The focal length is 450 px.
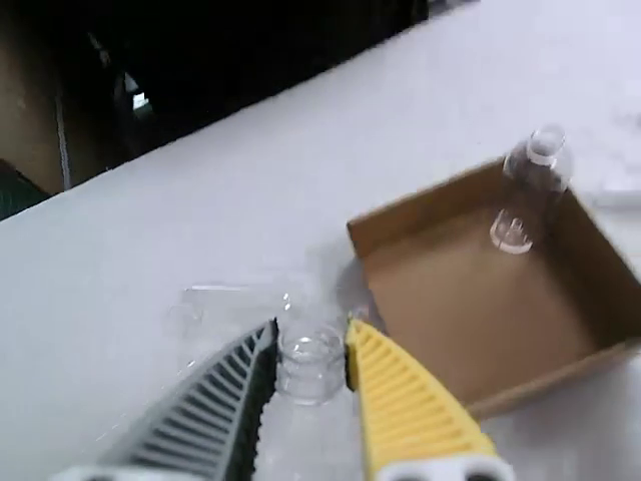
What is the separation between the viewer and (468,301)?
343 millimetres

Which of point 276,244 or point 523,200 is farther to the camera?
point 276,244

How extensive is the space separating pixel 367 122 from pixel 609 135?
212 mm

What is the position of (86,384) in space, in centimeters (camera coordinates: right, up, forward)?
(-19.1, -11.6, 36.8)

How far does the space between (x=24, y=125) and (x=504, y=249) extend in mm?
1184

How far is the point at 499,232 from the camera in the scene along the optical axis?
0.361 metres

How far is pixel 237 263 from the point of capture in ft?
1.309

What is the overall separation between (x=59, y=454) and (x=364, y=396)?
346 mm

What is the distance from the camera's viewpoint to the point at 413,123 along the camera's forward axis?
1.422 ft

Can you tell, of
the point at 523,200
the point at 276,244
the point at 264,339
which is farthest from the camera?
the point at 276,244

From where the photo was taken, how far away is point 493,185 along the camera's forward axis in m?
0.360

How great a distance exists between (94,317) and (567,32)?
20.53 inches

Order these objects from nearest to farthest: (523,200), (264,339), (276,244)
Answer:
(264,339) → (523,200) → (276,244)

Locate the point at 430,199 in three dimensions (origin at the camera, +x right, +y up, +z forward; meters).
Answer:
(0.083, 0.032, 0.348)

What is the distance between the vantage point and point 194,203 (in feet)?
1.437

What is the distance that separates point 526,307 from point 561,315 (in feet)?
0.077

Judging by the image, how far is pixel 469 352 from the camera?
32.5 cm

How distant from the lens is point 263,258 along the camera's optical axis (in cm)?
39.7

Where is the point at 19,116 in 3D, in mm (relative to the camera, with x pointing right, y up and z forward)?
(-735, 303, 1097)

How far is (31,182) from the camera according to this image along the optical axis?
104.6cm

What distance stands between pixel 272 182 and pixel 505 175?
214 mm

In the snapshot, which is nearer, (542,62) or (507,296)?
(507,296)

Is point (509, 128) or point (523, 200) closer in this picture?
point (523, 200)
